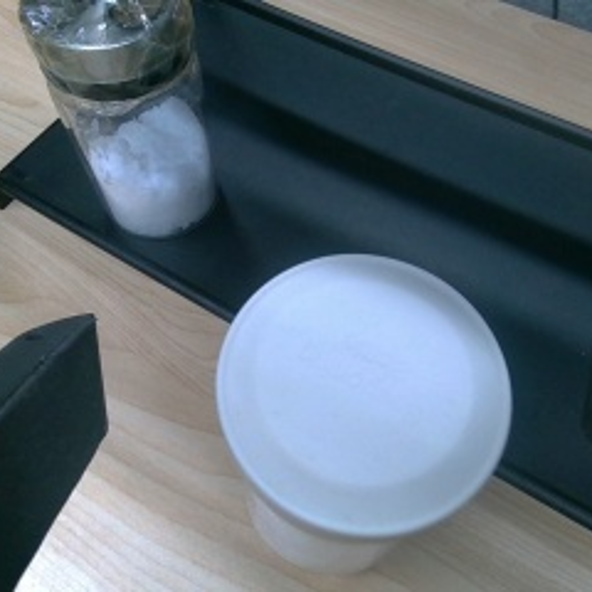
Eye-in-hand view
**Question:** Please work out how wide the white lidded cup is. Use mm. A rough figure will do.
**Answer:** 60

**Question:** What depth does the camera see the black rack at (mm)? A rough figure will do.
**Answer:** 317

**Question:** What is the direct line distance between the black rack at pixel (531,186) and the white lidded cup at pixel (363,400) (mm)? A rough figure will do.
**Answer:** 257

